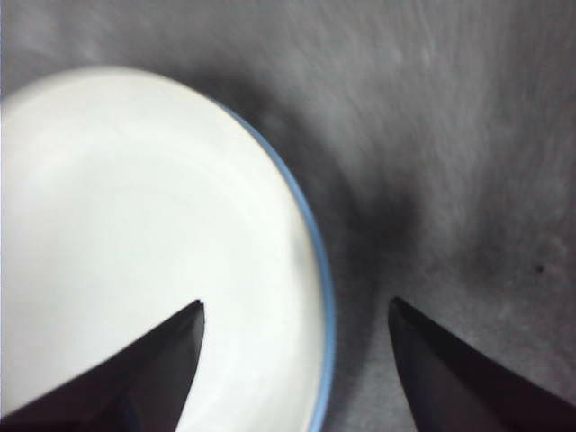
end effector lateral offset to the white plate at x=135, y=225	Left by 7.8cm
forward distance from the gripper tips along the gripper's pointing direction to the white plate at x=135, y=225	7.8cm
